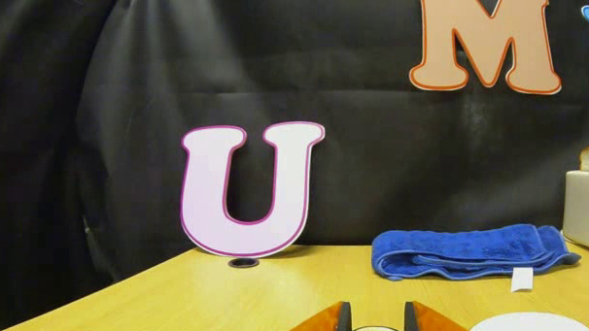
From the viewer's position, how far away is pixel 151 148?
562 mm

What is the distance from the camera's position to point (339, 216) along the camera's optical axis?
588 mm

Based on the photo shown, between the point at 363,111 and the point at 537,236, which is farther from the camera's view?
the point at 363,111

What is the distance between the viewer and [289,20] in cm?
57.2

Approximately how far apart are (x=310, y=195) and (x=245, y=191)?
128 mm

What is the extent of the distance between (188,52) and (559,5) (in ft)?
2.667

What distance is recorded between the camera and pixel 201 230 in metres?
0.548

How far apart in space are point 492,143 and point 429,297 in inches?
14.07

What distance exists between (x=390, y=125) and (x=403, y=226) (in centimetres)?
22.6

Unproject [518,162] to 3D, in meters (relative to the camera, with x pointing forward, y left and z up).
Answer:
(0.478, -0.420, 0.007)

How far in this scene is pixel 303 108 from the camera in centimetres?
58.9

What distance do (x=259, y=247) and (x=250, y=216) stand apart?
0.088 m

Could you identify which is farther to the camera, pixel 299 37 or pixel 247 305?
pixel 299 37

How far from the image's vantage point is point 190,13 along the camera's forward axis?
0.596 m

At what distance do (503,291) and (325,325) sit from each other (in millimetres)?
306

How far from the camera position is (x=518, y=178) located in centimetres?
48.2

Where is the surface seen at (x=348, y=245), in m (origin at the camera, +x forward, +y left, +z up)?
(0.589, -0.101, -0.179)

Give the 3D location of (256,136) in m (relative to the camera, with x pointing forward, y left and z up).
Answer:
(0.604, 0.076, 0.063)

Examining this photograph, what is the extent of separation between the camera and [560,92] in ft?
1.413

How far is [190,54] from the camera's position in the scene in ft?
1.958
